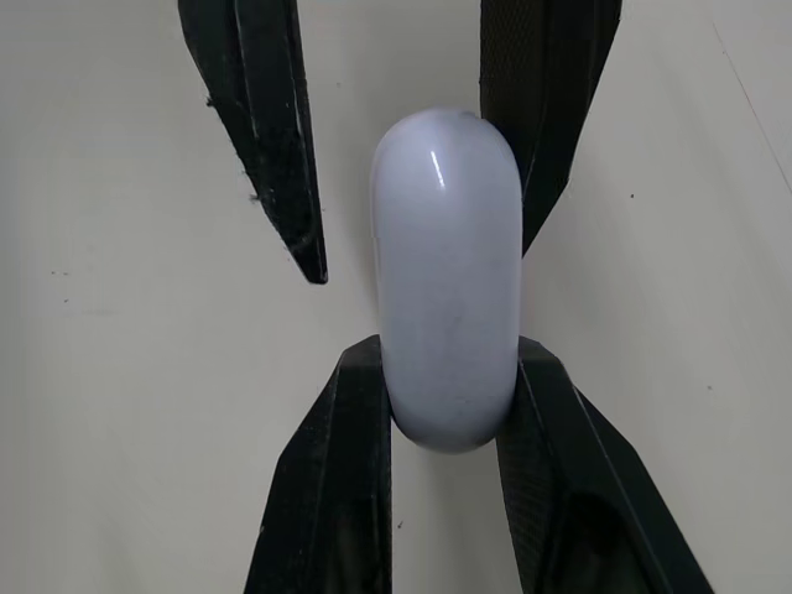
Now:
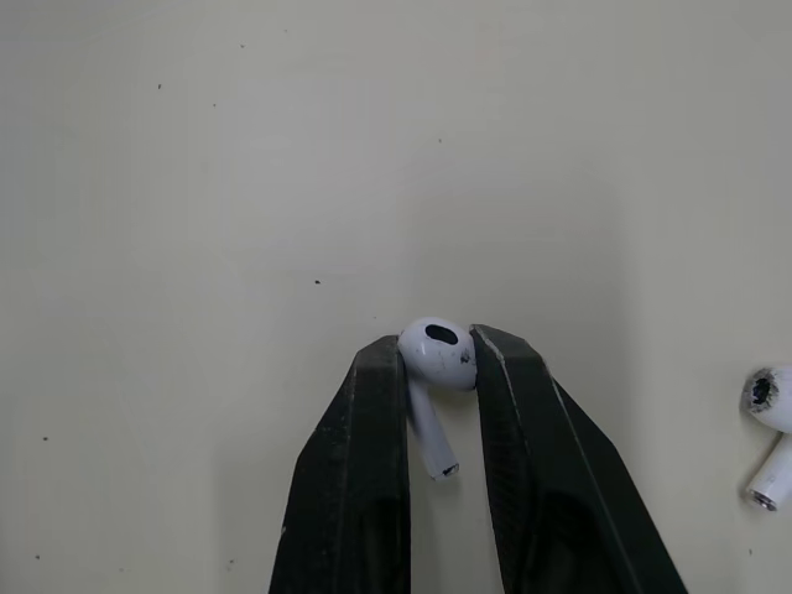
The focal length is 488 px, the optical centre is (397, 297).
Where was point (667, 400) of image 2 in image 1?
out of view
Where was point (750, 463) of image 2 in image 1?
out of view
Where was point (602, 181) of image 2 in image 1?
out of view
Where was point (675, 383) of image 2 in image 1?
out of view
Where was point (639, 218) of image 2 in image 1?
out of view
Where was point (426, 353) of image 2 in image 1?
moved
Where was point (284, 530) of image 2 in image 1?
on the gripper
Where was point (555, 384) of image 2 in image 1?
on the gripper
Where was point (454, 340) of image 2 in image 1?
moved
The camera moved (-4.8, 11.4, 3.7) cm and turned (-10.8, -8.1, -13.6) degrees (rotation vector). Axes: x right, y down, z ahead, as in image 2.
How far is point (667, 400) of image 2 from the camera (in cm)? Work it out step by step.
In image 1: out of view, so can't triangulate
Estimated depth ≈ 10.4 cm
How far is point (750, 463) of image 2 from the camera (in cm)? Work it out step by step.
In image 1: out of view, so can't triangulate
Estimated depth ≈ 10.5 cm
